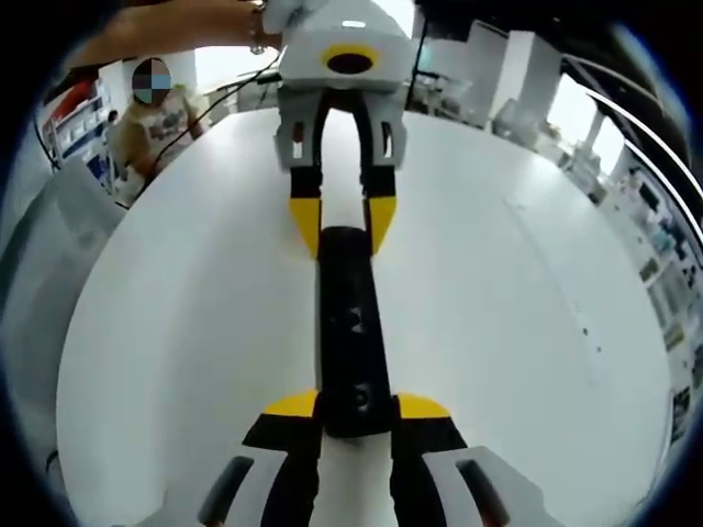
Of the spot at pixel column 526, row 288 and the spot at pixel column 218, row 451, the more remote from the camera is the spot at pixel column 526, row 288.
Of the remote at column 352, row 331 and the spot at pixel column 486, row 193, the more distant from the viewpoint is the spot at pixel column 486, row 193.
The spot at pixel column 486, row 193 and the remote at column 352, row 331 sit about 292 millimeters from each other.
